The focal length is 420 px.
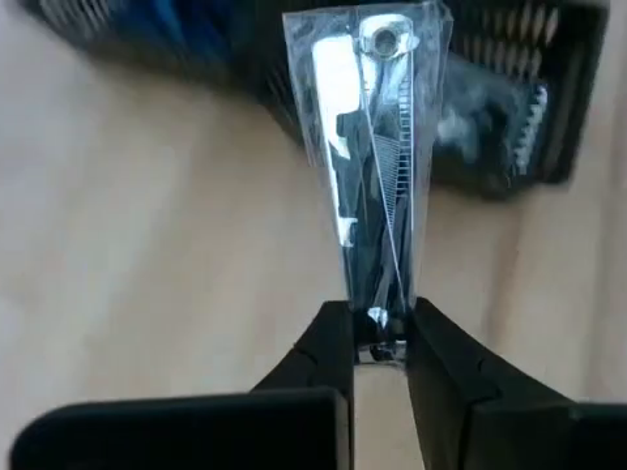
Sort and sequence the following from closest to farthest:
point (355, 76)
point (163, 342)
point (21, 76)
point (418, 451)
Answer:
point (355, 76) → point (418, 451) → point (163, 342) → point (21, 76)

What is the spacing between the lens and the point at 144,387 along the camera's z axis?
21.3 cm

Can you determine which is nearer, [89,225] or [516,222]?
[516,222]

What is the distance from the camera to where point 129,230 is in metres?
0.246

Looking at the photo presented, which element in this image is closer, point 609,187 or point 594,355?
point 594,355

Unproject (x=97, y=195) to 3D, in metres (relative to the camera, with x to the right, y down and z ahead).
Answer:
(-0.127, -0.023, 0.257)

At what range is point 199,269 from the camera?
0.763 feet

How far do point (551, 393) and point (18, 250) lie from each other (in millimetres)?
278

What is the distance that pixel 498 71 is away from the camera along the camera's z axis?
0.778 feet

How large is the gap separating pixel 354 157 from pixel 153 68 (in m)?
0.237

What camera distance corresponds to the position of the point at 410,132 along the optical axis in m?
0.096

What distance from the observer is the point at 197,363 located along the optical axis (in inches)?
8.43

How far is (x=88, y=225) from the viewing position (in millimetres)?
251

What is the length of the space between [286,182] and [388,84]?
0.155 m

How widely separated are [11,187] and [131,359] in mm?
137

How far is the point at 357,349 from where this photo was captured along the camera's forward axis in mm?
76

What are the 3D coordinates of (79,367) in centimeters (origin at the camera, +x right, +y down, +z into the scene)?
(-11.9, 6.7, 22.1)

